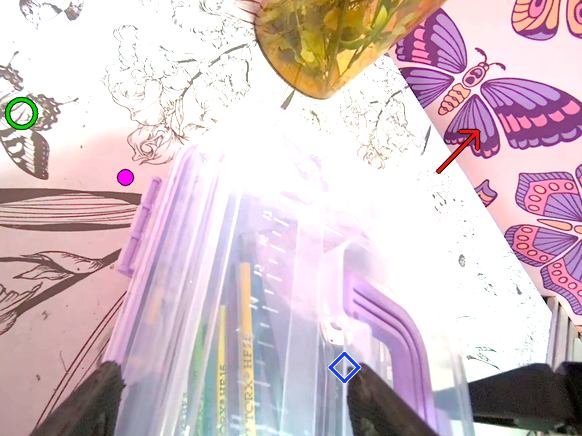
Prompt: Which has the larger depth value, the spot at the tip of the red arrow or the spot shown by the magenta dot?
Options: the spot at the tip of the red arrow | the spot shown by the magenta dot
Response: the spot at the tip of the red arrow

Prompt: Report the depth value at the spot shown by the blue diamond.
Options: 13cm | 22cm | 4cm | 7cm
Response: 22cm

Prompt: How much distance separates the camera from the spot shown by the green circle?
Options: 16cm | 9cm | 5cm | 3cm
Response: 16cm

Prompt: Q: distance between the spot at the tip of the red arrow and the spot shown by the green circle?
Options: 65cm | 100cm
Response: 65cm

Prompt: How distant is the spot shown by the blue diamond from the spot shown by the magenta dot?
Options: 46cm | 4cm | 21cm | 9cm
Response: 21cm

